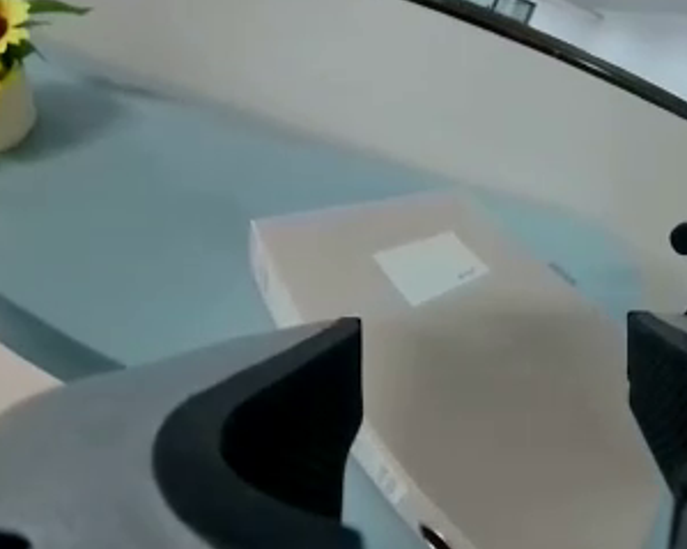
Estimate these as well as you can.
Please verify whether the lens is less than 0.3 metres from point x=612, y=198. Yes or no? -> no
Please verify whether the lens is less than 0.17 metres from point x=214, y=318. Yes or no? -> no
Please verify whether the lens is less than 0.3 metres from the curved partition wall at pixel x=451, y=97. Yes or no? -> no
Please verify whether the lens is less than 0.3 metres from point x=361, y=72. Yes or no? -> no
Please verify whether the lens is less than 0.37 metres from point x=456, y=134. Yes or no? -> no
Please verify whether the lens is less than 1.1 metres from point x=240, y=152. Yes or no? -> yes
